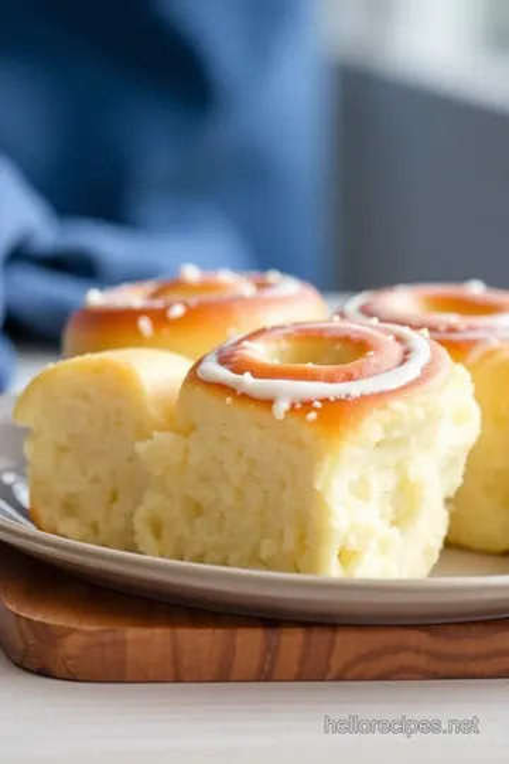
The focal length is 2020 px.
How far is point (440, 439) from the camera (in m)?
0.51
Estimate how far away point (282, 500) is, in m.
0.49
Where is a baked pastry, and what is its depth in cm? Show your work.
Location: (313, 454)
Endpoints: (143, 500), (477, 412)
Size in pixels = sqrt((477 - 143)^2 + (500 - 412)^2) = 345 px
Real size: about 8.4 cm
Depth = focal length * real size / size in pixels = 2020 * 8.4 / 345 = 49.2 cm
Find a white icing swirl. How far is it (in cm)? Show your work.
Location: (318, 386)
Endpoints: (200, 378), (429, 361)
Size in pixels = sqrt((429 - 200)^2 + (378 - 361)^2) = 230 px
Real size: about 5.5 cm
Depth = focal length * real size / size in pixels = 2020 * 5.5 / 230 = 48.3 cm
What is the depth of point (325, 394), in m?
0.48
